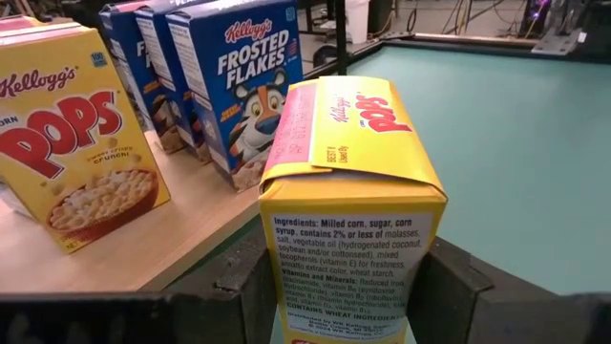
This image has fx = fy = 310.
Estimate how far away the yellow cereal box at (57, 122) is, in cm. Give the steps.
Real span ≈ 12.4 cm
Edges: (18, 30), (105, 232)
Span in pixels = √((105 - 18)² + (232 - 30)²) = 220 px
Depth = focal length · real span / span in pixels = 310 · 12.4 / 220 = 17.5 cm
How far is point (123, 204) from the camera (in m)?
0.212
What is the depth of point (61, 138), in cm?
17.3
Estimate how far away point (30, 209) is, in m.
0.175
